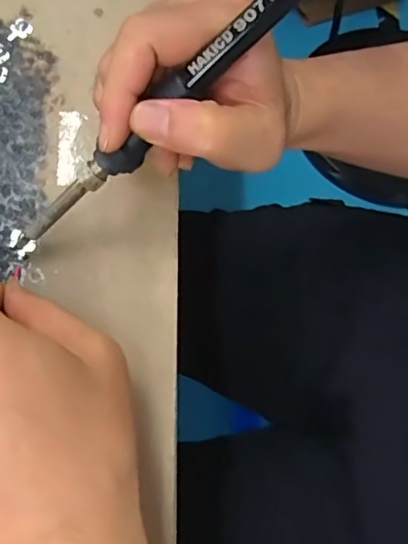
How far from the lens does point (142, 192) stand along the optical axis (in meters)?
0.30

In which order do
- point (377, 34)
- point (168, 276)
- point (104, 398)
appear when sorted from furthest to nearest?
point (377, 34), point (168, 276), point (104, 398)

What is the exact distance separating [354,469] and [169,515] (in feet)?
0.70

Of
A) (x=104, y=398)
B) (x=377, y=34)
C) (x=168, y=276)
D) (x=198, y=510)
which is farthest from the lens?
(x=377, y=34)

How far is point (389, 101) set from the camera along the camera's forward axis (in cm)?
31.1

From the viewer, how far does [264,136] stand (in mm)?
232

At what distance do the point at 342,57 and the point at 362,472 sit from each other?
279 mm

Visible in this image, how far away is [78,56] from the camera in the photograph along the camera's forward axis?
1.024 feet

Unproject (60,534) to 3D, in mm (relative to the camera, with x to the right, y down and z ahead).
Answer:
(-45, 79, 184)

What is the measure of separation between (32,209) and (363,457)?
0.950 feet

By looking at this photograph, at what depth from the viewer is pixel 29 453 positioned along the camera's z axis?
0.18m

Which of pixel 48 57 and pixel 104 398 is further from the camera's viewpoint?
pixel 48 57

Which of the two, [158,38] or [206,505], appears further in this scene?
[206,505]

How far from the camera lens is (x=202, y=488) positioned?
549 millimetres

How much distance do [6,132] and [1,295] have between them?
0.333 feet

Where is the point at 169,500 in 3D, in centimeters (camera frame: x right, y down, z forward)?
(-1.7, 9.5, 26.0)

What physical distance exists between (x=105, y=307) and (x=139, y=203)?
0.06m

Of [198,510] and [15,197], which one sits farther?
[198,510]

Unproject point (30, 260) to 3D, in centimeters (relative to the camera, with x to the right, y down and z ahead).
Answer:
(-9.0, -0.6, 28.1)

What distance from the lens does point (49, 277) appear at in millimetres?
281

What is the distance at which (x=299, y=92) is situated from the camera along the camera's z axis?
28.3 cm

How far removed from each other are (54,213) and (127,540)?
0.445 ft

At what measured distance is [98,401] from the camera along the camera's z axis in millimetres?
206
